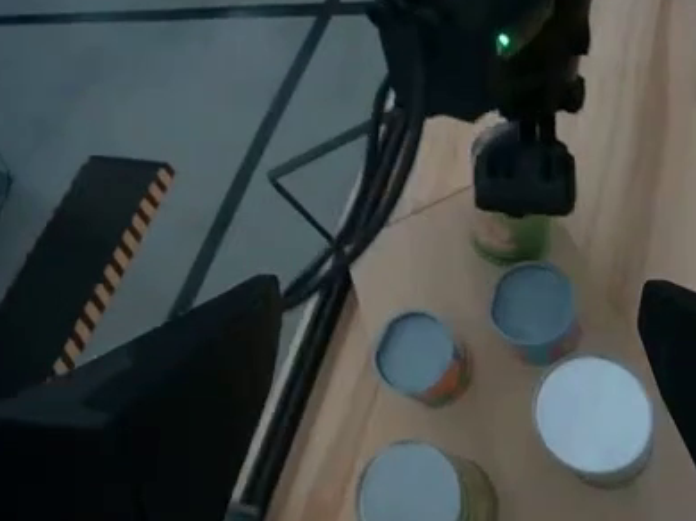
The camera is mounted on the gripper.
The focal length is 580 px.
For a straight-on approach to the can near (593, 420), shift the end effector 8.8 centimeters to the right and 17.0 centimeters down.
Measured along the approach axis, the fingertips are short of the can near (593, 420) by 17.3 centimeters.
